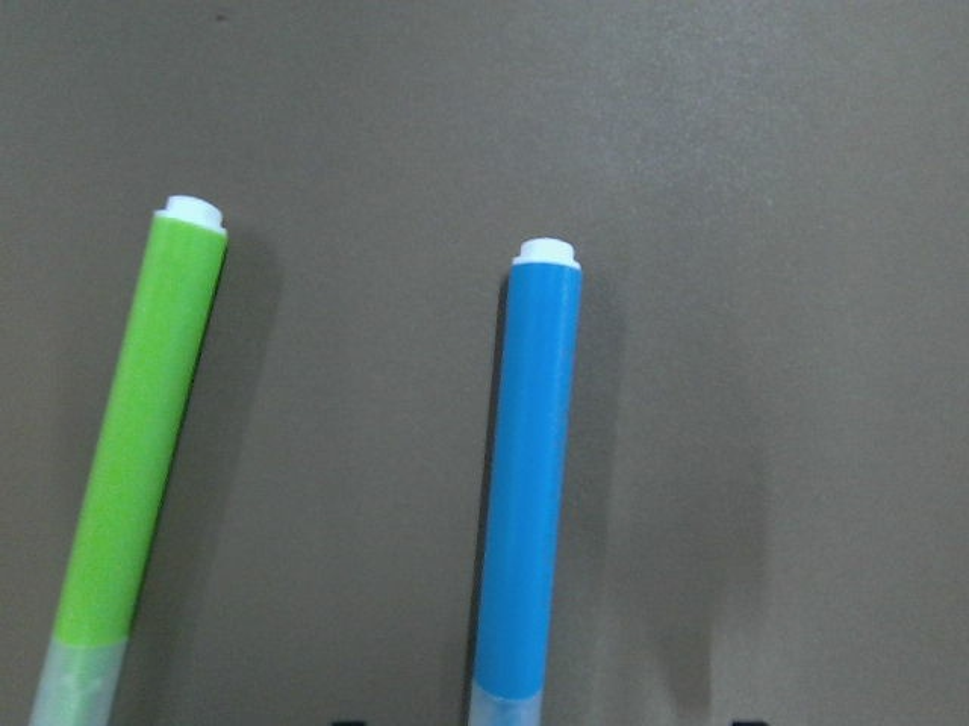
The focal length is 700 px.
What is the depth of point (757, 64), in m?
0.163
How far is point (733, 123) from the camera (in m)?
0.163
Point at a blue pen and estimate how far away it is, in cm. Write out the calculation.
Pixel: (547, 273)
Edges: (492, 480), (561, 486)
Size in pixels = √((561 − 492)² + (486 − 480)²) = 69 px
Actual size ≈ 1.5 cm
Distance = focal length × actual size / size in pixels = 700 × 1.5 / 69 = 15.2 cm
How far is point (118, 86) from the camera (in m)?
0.161
